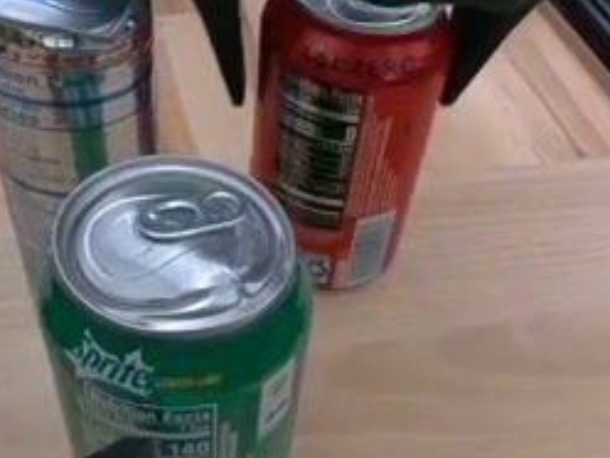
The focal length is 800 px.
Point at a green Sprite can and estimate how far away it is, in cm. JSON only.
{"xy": [175, 373], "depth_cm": 17.1}
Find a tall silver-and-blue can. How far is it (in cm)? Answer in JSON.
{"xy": [62, 89], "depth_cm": 22.2}
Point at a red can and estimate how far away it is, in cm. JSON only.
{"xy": [350, 114], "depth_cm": 26.0}
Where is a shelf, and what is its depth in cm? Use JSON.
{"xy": [608, 348], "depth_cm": 34.0}
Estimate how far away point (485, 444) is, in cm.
30.5
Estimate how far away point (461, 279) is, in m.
0.354
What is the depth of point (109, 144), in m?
0.241
